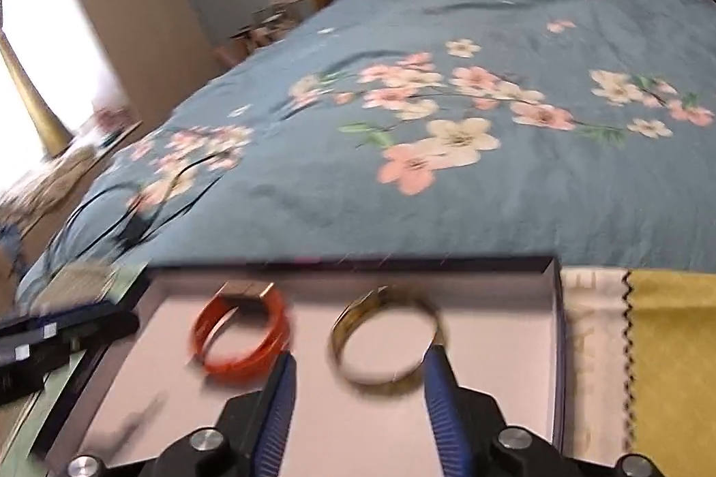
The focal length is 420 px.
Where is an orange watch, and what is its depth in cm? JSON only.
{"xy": [243, 370], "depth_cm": 22.5}
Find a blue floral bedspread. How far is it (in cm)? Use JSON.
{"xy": [539, 93], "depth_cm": 55.5}
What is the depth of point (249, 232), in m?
0.483
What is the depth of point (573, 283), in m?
0.203
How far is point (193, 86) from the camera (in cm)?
249.1
